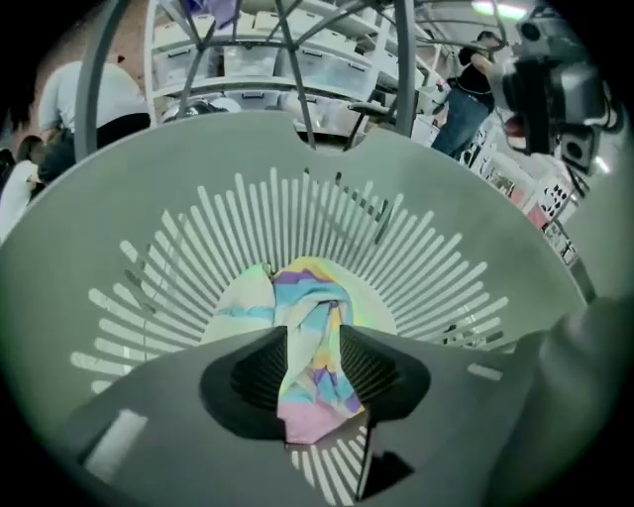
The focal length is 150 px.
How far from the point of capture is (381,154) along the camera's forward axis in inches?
5.82

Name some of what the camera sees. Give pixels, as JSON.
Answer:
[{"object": "slatted basket wall", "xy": [447, 197]}, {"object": "cloth", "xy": [309, 296]}]

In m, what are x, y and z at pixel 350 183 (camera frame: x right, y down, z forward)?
(0.044, -0.090, 0.179)

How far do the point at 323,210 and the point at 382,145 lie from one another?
0.372 feet

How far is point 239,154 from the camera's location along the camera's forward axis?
0.392 ft

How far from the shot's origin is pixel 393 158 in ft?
0.478

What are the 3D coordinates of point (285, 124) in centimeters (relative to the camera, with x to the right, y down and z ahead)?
(-3.0, -13.1, 12.1)

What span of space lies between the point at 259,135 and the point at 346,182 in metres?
0.115

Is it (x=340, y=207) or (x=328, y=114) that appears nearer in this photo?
(x=340, y=207)

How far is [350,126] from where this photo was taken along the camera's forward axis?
3.875ft

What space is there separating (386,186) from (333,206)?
76 mm

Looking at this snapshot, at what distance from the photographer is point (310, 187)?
0.182 metres

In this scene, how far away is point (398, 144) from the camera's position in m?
0.133

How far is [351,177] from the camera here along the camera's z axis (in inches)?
6.84

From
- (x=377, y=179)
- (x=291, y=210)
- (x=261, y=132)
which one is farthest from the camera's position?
(x=291, y=210)

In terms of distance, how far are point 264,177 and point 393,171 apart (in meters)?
0.154

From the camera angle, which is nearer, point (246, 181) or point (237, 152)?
point (237, 152)

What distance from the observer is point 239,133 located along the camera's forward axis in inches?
4.23
